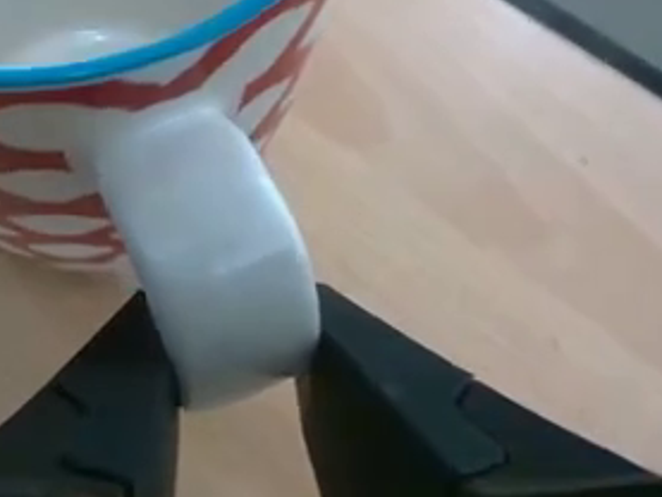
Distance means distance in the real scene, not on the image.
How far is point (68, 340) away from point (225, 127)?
0.312 ft

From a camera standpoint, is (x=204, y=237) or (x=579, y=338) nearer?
(x=204, y=237)

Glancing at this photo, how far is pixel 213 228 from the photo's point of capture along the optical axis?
0.281ft

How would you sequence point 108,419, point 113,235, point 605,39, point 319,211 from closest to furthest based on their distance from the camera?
point 108,419, point 113,235, point 319,211, point 605,39

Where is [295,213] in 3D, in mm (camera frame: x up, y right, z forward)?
(9, -9, 196)

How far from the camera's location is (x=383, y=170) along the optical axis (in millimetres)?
208

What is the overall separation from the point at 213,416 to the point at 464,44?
13.3 centimetres

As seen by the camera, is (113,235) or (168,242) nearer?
(168,242)

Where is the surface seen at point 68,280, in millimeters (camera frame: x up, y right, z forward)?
(-8, -60, 172)

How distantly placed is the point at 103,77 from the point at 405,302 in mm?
128

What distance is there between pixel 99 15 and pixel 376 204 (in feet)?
0.286

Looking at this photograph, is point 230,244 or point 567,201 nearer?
point 230,244

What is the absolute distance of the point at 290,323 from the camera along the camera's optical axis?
8.9 cm

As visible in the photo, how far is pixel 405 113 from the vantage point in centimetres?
21.8

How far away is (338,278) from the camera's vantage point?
191mm

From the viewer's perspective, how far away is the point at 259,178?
90mm

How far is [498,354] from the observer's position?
0.195 meters

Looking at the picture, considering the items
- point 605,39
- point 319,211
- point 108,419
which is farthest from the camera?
point 605,39

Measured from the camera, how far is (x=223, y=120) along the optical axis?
0.298 ft

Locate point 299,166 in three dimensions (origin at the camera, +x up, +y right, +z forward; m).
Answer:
(0.021, -0.009, 0.202)

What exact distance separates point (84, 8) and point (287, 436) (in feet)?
0.326

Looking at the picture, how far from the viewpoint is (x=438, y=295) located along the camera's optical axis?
19.8 centimetres

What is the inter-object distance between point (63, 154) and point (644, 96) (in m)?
0.199
